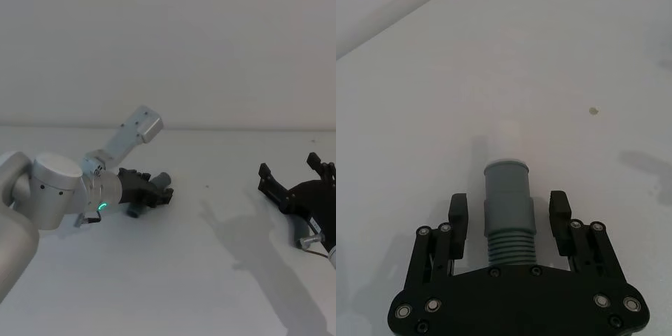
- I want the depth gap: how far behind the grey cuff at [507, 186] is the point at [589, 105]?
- The gap is 4.9 centimetres.
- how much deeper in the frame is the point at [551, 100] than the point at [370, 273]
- Just about 5.0 centimetres.
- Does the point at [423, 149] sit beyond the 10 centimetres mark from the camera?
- yes
